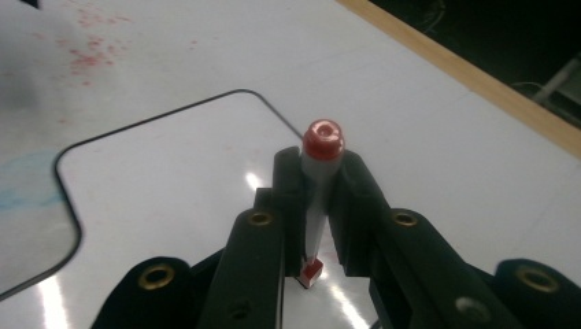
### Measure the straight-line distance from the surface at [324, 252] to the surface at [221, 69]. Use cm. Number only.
20.0

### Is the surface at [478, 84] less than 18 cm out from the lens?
Nope.

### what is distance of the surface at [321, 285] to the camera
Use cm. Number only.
16.8

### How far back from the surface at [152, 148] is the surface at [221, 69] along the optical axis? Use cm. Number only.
7.6

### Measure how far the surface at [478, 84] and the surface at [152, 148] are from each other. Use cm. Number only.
39.0

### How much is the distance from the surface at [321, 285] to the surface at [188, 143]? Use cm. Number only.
13.5

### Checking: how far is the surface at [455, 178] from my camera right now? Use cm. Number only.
24.3

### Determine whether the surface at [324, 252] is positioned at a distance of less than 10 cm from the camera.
Nope.

